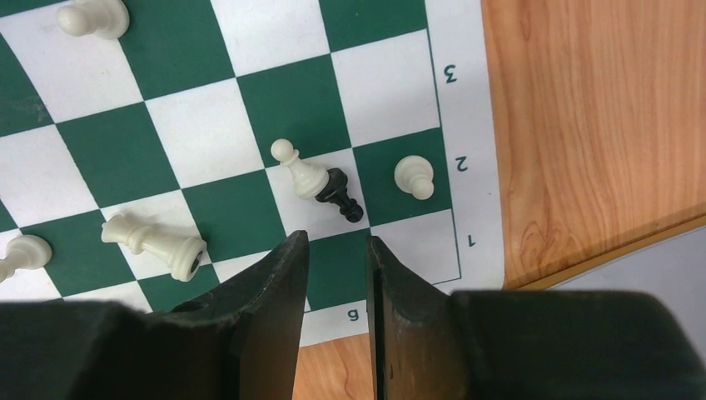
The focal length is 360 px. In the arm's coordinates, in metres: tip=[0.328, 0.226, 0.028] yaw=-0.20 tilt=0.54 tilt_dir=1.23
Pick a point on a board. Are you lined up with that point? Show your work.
Board: at (146, 116)
Going straight down, the gripper lands at: (334, 230)
Offset right in the picture: about -0.072 m
Offset up in the picture: about 0.052 m
Picture right, in the arm's axes = (cos(yaw), sin(yaw)) = (cos(-0.20), sin(-0.20)) = (0.980, -0.199)
Picture up, in the arm's axes = (-sin(yaw), cos(yaw)) = (0.199, 0.980)
Move = offset right * picture right + offset up * picture up = -0.072 * (0.980, -0.199) + 0.052 * (0.199, 0.980) = (-0.060, 0.065) m
New position = tip + move = (0.328, 0.226) + (-0.060, 0.065) = (0.268, 0.291) m
Distance to move = sqrt((-0.060)^2 + 0.065^2) = 0.088 m
Lined up (within 0.02 m)? 0.088 >= 0.02, so no
